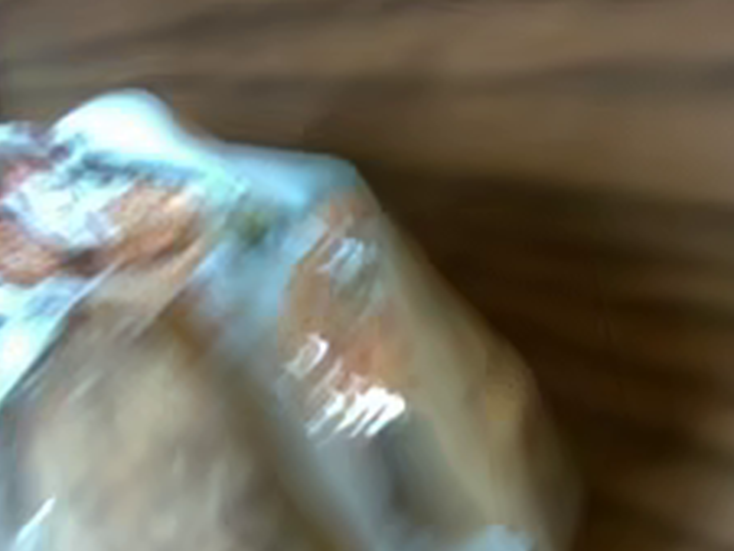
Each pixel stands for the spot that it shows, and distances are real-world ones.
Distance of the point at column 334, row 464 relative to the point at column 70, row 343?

Roughly 4.0 centimetres in a straight line.

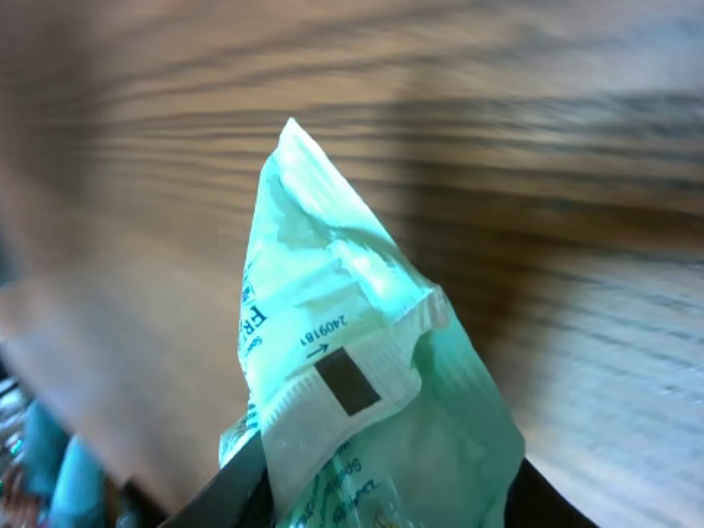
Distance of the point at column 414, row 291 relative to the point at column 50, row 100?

Roughly 24.7 centimetres in a straight line.

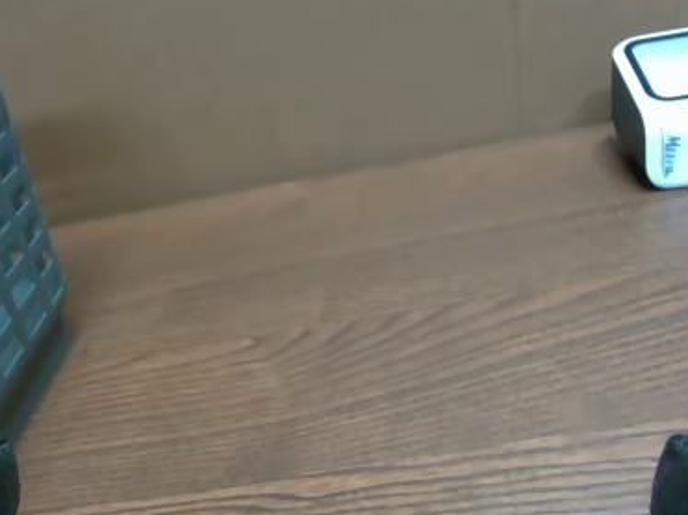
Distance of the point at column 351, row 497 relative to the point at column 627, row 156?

Roughly 40.0 centimetres in a straight line.

